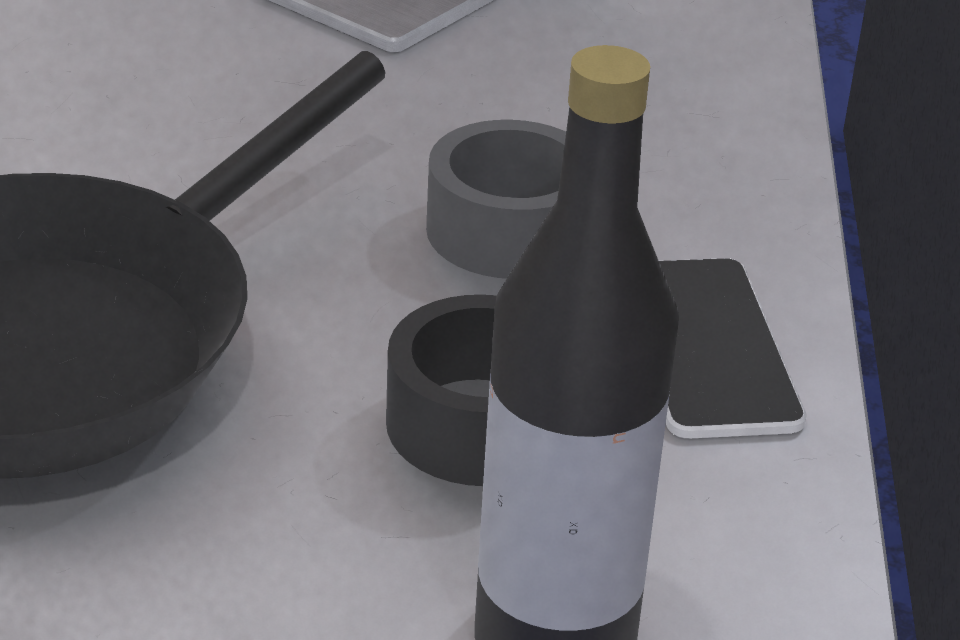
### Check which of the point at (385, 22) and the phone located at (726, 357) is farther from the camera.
the point at (385, 22)

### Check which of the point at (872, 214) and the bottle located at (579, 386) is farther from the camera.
the point at (872, 214)

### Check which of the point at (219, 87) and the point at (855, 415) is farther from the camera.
the point at (219, 87)

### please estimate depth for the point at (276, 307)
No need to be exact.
1139 mm

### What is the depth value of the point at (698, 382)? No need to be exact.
1088 mm

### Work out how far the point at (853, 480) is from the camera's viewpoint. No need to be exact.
1041 mm

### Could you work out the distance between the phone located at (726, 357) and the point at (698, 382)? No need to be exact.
29 mm

